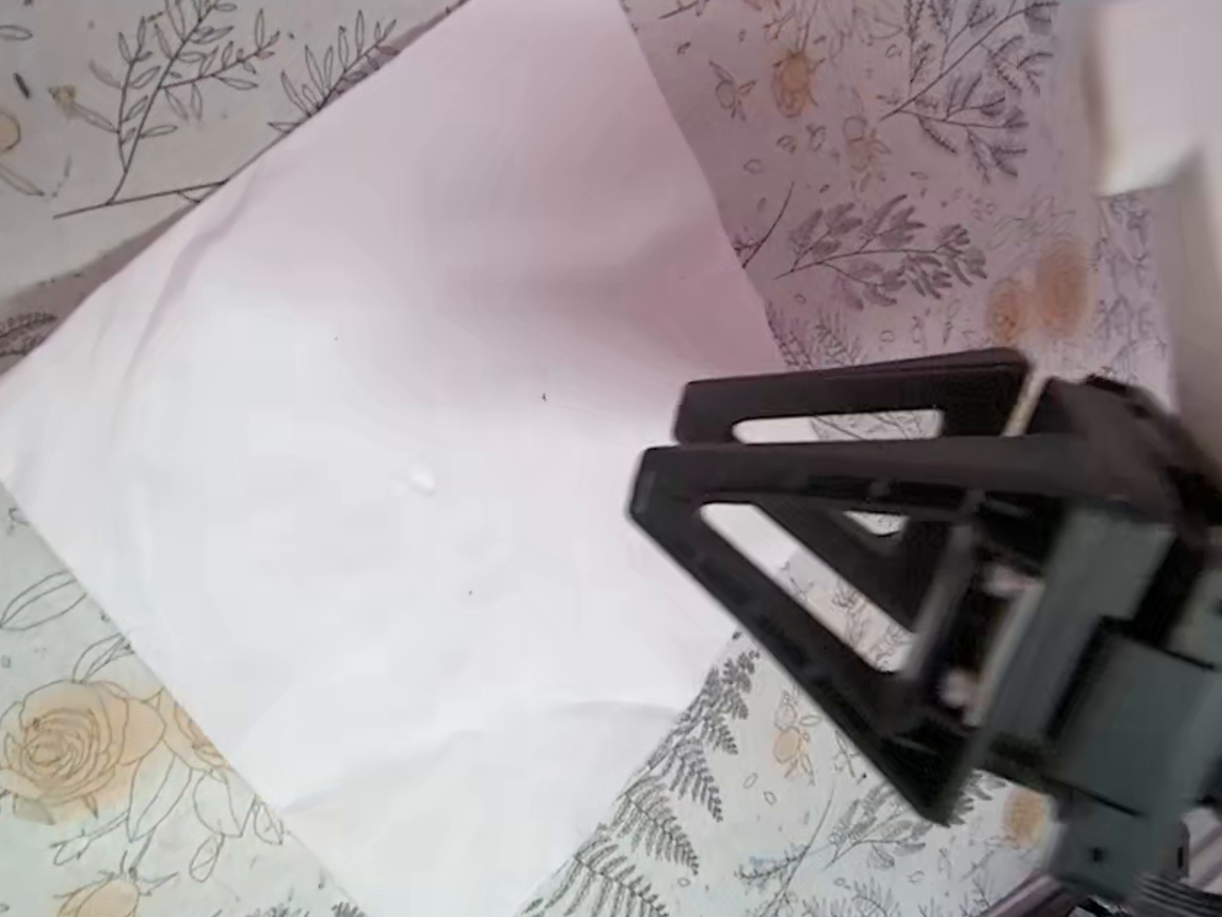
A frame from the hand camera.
If the gripper is at the image centre, which way, left or right, must it move in the image to get away from the napkin at pixel (317, 444)?
right
When the napkin at pixel (317, 444) is dragged toward the photo's centre, which side of it leads, right or left?
right
